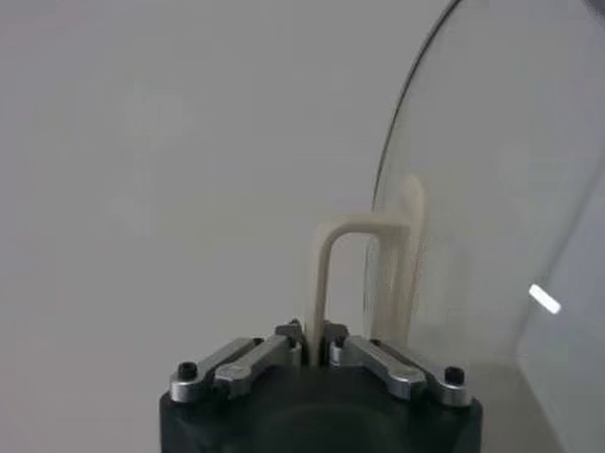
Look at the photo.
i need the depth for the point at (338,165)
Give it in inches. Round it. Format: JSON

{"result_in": 21}

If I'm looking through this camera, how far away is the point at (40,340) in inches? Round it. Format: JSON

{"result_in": 26}

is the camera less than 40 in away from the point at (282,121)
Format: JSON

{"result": true}

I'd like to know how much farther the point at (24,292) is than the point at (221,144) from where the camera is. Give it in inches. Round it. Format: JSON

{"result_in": 4}

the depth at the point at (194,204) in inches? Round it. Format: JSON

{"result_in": 22}

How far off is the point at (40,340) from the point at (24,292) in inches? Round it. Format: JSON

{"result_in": 3}

